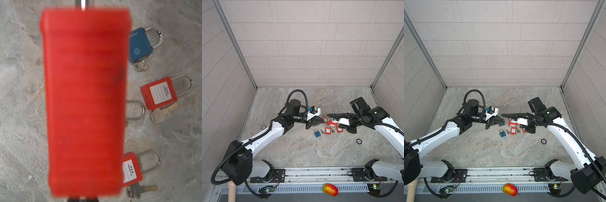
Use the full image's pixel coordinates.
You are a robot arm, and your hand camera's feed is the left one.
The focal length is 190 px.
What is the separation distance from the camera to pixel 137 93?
32.7 cm

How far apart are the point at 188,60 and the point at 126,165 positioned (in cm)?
20.4

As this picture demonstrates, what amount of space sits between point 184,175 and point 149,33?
0.232m

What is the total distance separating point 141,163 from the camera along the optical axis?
321mm

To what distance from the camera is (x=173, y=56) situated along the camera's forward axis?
1.128ft

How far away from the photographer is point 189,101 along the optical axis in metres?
0.345

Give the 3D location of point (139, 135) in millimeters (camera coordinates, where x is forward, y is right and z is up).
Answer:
(323, 62, -55)

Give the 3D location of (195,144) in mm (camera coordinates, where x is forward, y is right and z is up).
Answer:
(343, 158, -70)

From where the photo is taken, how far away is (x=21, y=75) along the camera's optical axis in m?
0.288

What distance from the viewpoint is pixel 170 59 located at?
1.123ft

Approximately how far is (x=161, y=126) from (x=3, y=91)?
10.50 inches

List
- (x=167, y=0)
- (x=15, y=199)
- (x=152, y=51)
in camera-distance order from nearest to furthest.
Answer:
(x=15, y=199)
(x=152, y=51)
(x=167, y=0)

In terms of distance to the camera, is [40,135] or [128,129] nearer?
[40,135]

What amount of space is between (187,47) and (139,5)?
110mm

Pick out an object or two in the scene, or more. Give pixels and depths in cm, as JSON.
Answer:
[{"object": "key", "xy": [152, 188], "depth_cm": 32.2}]

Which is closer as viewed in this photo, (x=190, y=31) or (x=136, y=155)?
(x=136, y=155)

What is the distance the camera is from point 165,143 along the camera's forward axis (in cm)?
33.2

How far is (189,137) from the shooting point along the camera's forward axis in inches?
13.44
